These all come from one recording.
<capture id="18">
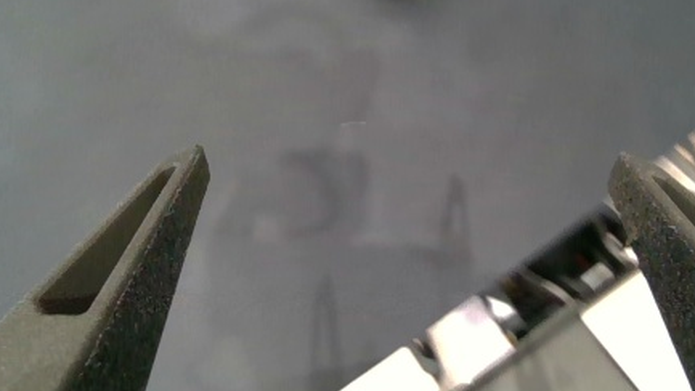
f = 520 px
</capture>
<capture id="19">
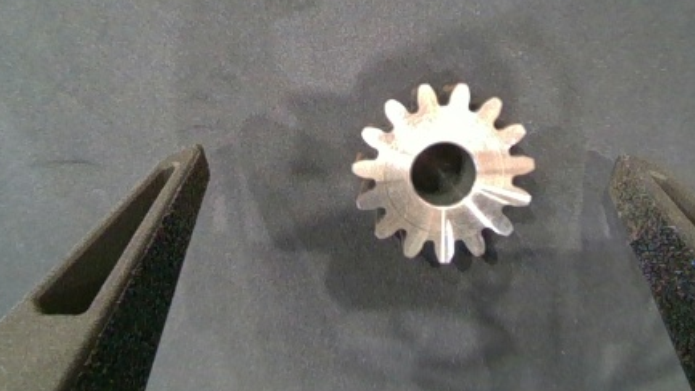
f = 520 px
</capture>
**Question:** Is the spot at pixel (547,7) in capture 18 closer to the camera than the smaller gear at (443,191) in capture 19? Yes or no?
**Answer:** no

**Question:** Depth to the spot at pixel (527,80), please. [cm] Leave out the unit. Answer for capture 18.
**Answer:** 26.9

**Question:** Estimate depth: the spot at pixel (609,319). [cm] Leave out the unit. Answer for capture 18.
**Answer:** 28.9

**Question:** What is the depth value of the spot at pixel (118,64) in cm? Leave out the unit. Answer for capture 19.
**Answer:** 14.3

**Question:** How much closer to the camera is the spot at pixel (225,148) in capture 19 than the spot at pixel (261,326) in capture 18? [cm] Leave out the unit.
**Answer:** 12.2

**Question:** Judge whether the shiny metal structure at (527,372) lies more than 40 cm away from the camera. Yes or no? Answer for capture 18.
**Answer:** no

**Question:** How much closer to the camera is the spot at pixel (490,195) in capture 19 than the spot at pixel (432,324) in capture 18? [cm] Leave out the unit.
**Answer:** 15.3

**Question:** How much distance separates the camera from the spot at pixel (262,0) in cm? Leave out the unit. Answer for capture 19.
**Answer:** 13.8

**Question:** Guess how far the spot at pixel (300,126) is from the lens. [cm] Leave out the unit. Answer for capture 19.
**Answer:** 14.3

